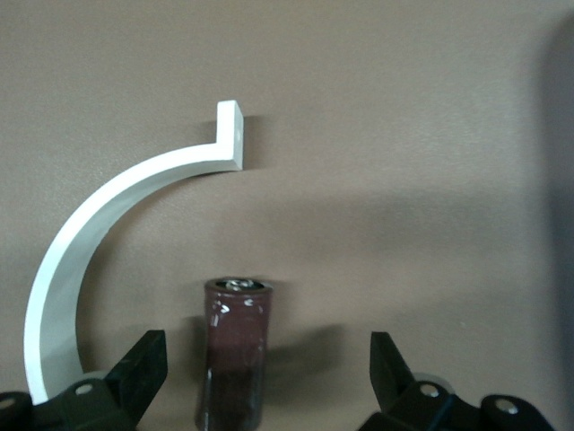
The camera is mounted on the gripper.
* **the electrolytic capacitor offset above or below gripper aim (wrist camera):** Up: 1.1 centimetres.
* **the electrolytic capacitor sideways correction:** Left: 1.2 centimetres.
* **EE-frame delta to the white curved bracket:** Left: 7.5 centimetres; up: 5.6 centimetres; back: 0.5 centimetres.
